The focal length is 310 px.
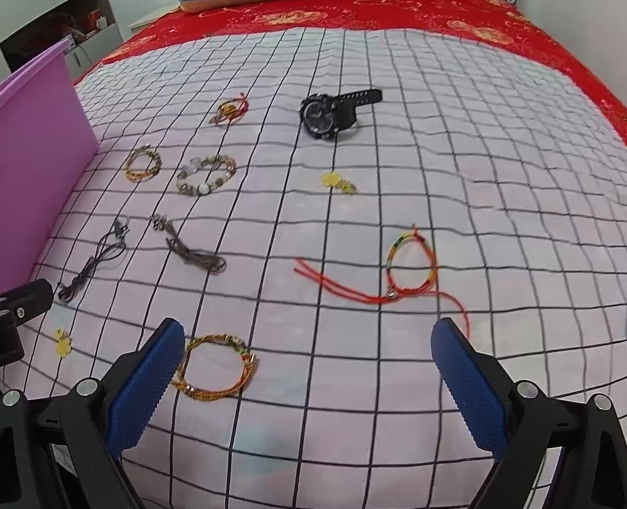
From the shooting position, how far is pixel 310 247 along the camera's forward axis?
260mm

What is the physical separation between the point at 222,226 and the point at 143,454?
213 millimetres

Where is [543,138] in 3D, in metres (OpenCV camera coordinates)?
(0.332, -0.162, 0.332)

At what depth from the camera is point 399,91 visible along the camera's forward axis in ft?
1.32

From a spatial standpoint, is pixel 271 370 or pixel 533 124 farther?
pixel 533 124

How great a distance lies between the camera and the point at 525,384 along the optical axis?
0.213 feet

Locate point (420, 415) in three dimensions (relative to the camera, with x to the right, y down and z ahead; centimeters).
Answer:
(7.3, 11.1, 18.3)

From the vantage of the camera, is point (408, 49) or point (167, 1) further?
point (167, 1)

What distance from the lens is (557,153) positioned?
0.31 meters

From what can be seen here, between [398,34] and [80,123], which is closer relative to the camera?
[80,123]

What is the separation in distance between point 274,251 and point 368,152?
0.16 metres

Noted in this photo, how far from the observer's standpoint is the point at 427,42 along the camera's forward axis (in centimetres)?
53.4

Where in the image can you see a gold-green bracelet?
(217, 368)

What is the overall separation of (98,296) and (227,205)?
0.16 meters

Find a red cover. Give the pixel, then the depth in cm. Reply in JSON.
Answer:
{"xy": [458, 11], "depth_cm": 77.7}

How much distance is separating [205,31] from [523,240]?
0.93 meters

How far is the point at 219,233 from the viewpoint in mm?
274

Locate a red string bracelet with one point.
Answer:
(408, 275)

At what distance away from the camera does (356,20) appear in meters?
0.64

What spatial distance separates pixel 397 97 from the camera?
0.39 meters
